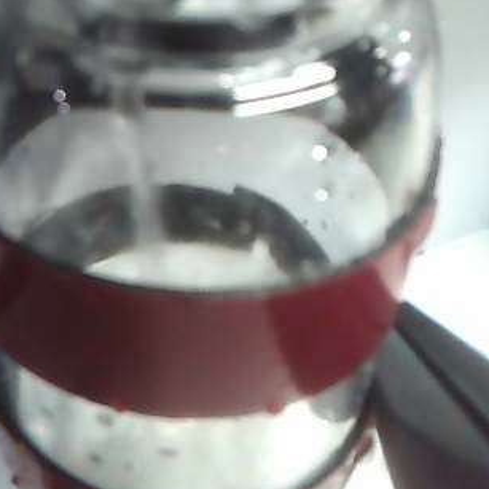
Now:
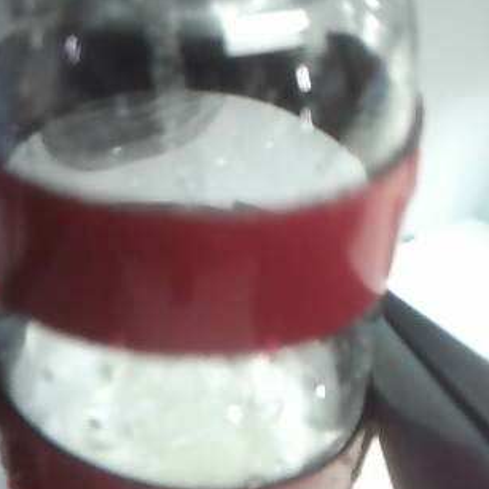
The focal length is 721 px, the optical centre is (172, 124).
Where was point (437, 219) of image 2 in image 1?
[448, 229]
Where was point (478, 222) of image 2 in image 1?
out of view
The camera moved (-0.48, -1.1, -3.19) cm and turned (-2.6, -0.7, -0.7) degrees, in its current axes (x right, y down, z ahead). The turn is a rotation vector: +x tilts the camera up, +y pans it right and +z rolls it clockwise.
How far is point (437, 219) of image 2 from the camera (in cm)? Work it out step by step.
Same point in image 1: (448, 229)
Lens distortion: small
With the camera's turn undone = (448, 229) rotated by (2.6, 0.7, 0.7) degrees = (455, 200)
Disparity in y = 200 - 219 = -19 px
Pixels from centre = 200 - 124 = 76 px
Depth = (focal length · move down - pixels from centre · move ahead) / disparity = (721 · (-1.1) - 76 · (-3.19)) / (-19) = (-793.1 - (-242.44)) / (-19) = -550.66 / (-19) = 29.0 cm
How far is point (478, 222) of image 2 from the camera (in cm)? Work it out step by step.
Same point in image 1: out of view, so can't triangulate
Depth ≈ 29.5 cm
